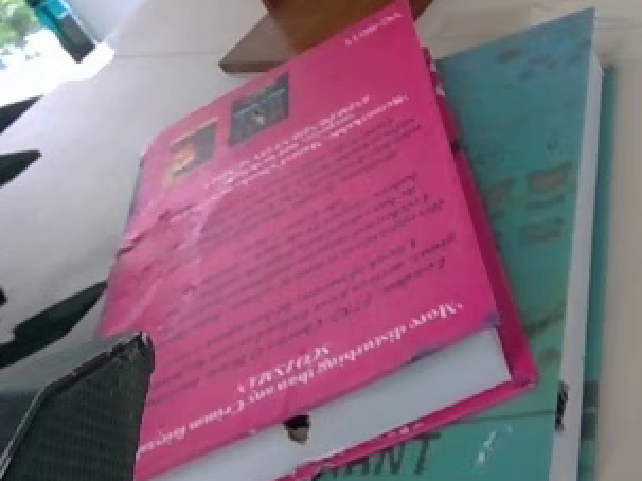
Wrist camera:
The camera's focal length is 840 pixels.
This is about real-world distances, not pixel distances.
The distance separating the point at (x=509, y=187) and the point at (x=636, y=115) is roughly 2.8 inches.
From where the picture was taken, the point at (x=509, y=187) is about 12.0 inches away.
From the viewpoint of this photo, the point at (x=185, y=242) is 13.6 inches away.
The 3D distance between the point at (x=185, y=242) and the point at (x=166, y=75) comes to 14.4 inches.
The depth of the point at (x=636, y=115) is 13.1 inches.
